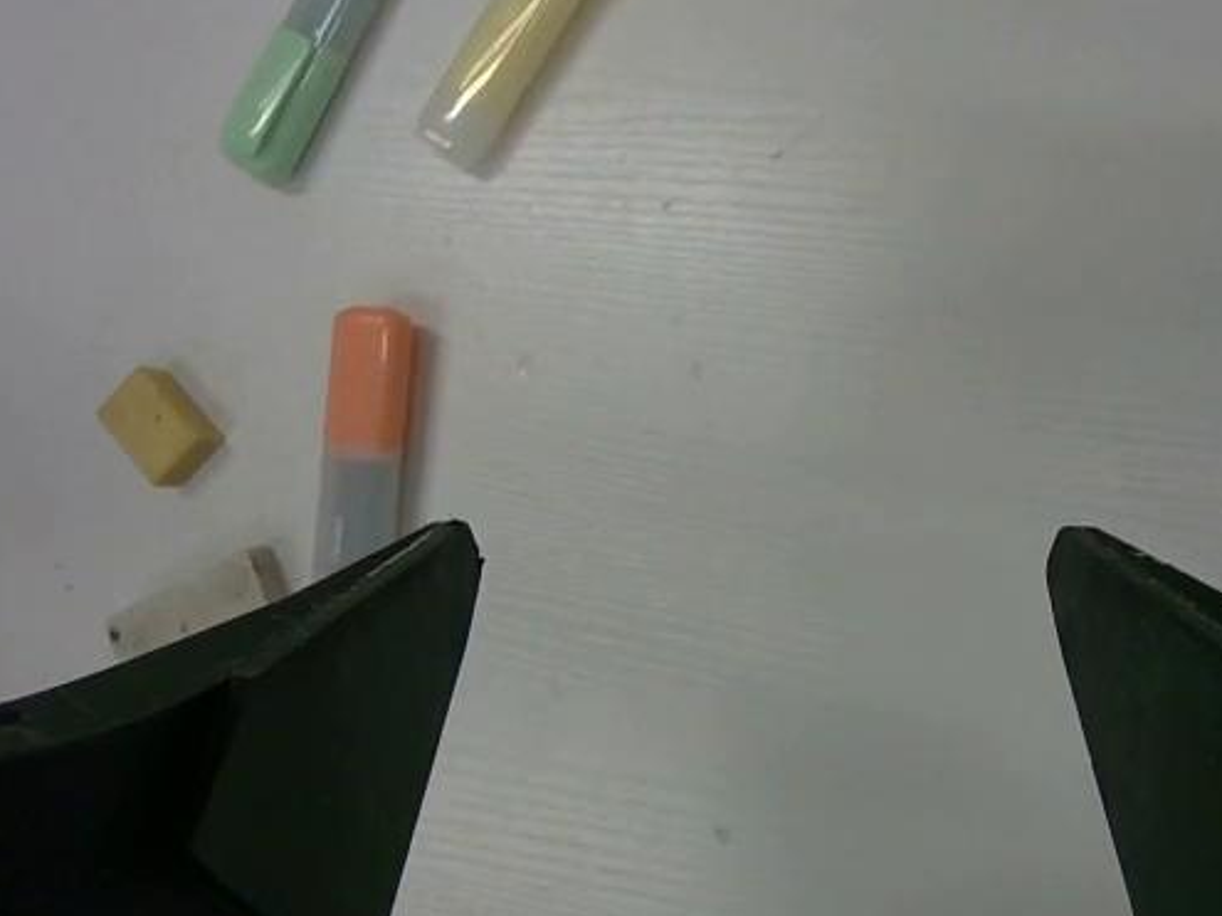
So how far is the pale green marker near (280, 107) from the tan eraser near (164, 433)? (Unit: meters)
0.11 meters.
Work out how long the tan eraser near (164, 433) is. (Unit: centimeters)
3 centimeters.
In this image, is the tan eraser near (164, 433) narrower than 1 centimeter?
No.
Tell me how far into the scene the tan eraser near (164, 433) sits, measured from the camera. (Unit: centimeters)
30 centimeters.
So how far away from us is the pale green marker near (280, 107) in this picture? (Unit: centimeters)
30 centimeters.
